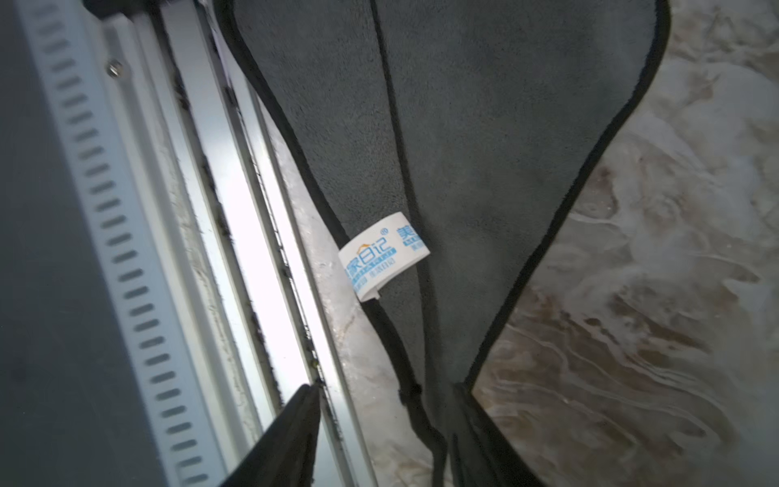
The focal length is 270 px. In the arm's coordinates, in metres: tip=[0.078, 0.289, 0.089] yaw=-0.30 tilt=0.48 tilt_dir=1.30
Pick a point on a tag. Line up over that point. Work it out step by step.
Tag: at (388, 247)
Spot straight below the gripper: (386, 330)
Gap right in the image: about 0.001 m
Gap up in the image: about 0.048 m
Image right, in the arm's axes = (cos(yaw), sin(yaw)) = (cos(-0.30), sin(-0.30)) = (0.955, -0.296)
Image up, in the arm's axes = (-sin(yaw), cos(yaw)) = (0.296, 0.955)
Move = gap right * image right + gap up * image up = 0.001 * (0.955, -0.296) + 0.048 * (0.296, 0.955) = (0.015, 0.046) m
New position = tip + move = (0.078, 0.289) + (0.015, 0.046) = (0.093, 0.335) m
Distance to move = sqrt(0.015^2 + 0.046^2) = 0.048 m
Lined up to begin with (within 0.02 m)? 0.048 >= 0.02, so no
